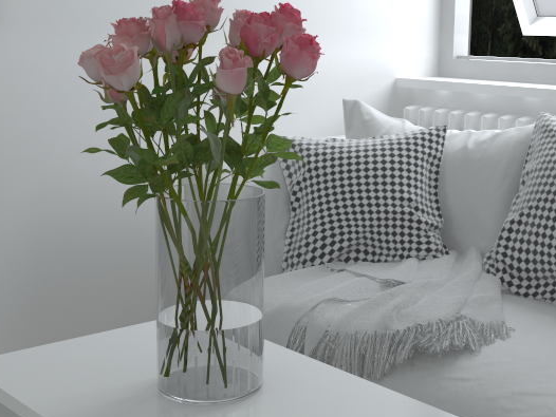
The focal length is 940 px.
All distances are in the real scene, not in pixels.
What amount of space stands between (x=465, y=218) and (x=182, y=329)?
1186mm

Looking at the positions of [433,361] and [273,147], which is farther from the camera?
[433,361]

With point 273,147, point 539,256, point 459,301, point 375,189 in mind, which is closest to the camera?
point 273,147

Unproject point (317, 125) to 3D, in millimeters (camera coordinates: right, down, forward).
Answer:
(124, -259, 2904)

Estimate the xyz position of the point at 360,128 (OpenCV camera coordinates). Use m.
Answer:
(0.23, -0.22, 2.53)

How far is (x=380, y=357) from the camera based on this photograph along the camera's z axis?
1878mm

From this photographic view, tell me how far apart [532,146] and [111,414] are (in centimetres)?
138

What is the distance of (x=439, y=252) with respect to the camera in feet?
7.64

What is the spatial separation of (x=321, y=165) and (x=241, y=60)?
46.3 inches

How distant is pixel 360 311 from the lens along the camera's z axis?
6.45ft

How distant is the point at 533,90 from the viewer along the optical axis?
8.74 feet

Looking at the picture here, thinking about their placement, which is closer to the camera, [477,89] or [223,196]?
[223,196]

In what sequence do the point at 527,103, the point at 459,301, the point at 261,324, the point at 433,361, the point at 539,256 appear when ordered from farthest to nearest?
the point at 527,103 → the point at 539,256 → the point at 459,301 → the point at 433,361 → the point at 261,324

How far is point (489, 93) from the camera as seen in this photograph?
2.79m

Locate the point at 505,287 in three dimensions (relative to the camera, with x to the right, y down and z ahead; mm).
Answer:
(543, 190, 2199)

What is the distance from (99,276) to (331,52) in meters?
0.99

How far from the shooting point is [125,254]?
2.55 m

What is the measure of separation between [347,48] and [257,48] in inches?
64.3

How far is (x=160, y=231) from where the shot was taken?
140 centimetres

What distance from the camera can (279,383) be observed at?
1494mm

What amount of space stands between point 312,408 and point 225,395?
0.42 ft

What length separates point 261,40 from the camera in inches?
52.6

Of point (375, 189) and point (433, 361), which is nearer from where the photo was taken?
point (433, 361)
